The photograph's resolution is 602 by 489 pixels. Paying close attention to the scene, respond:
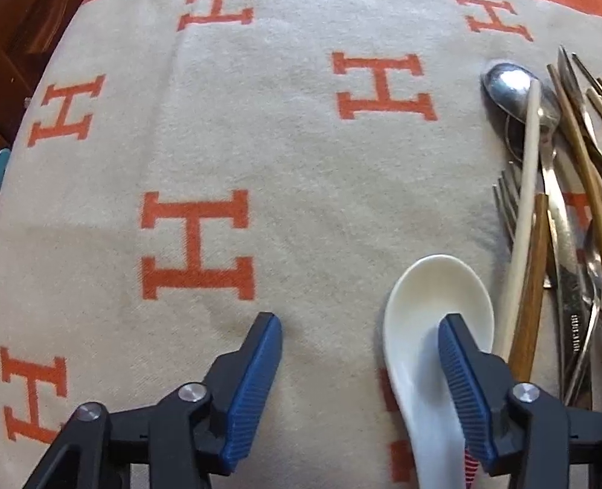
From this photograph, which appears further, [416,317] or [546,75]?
[546,75]

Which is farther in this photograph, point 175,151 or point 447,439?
point 175,151

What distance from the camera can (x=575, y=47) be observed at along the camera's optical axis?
175 millimetres

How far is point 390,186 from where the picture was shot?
0.146 meters

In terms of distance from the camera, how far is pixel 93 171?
15.5 cm

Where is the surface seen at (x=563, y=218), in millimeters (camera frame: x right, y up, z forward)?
(112, 10, 130)

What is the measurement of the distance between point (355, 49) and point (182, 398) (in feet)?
0.566

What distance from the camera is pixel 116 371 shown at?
0.128 metres

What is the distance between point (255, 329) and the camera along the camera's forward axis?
11.5 centimetres

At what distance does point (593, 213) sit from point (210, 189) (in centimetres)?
16.6

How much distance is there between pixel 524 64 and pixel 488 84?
0.041 meters

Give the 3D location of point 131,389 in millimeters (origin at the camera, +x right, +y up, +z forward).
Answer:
(-67, -56, 125)

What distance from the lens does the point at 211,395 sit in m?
0.083

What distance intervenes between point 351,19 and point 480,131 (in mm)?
97

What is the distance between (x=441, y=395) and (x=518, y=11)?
0.244 meters

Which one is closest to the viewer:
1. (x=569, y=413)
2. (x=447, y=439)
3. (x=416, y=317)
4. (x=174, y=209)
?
(x=569, y=413)

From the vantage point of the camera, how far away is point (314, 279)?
136 millimetres

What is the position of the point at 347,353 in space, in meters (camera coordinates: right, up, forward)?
(0.016, -0.039, 0.127)

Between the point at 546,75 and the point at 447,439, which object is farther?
the point at 546,75

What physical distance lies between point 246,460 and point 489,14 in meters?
0.273

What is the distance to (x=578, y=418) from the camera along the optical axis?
6.1 cm

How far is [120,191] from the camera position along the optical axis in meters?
0.151

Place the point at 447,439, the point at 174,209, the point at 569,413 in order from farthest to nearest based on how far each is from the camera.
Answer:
the point at 174,209 > the point at 447,439 > the point at 569,413
